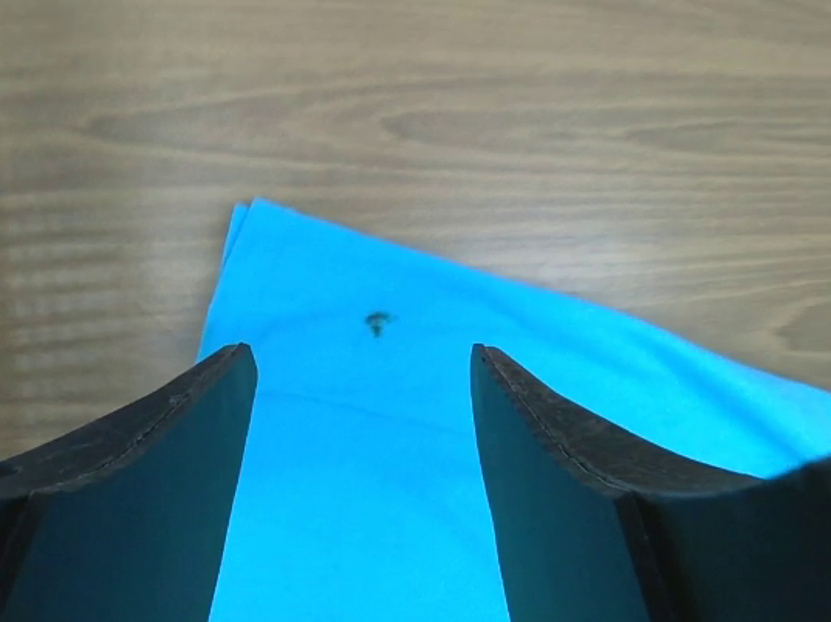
I want to know the distance between the gripper fingertips and the blue cloth seen at <361, 540>. (in millimeters) A rough figure will do. Number only. -> 143
